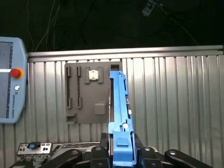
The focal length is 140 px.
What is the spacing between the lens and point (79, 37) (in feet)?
4.416

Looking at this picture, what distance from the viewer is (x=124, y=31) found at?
1.341 metres

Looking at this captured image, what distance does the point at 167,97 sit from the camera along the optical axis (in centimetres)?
50.7

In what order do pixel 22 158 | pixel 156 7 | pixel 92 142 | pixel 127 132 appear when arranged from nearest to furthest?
1. pixel 127 132
2. pixel 22 158
3. pixel 92 142
4. pixel 156 7

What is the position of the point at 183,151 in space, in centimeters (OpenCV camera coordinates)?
(26.3, 24.1, 50.4)

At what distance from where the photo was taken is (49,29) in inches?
53.47

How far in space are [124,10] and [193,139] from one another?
49.69 inches

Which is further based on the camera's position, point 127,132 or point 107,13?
point 107,13

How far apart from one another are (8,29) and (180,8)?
1.719 metres

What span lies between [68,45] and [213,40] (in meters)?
1.430

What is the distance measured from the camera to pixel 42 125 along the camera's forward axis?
0.502 m

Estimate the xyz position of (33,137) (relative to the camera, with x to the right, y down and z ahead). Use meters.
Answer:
(-0.286, 0.188, 0.501)

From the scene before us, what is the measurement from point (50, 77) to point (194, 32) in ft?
4.683

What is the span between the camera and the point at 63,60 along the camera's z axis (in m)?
0.508

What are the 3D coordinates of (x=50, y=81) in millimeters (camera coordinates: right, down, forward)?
(-226, -15, 504)

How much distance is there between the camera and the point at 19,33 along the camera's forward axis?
1.362m

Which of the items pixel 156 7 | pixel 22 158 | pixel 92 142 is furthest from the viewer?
pixel 156 7

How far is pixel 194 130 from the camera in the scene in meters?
0.506

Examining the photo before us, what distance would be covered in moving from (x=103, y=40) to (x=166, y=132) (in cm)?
107.1

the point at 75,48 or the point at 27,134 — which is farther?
the point at 75,48

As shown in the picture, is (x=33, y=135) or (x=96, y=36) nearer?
(x=33, y=135)

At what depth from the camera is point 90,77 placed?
1.596 ft

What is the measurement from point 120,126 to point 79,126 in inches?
15.88
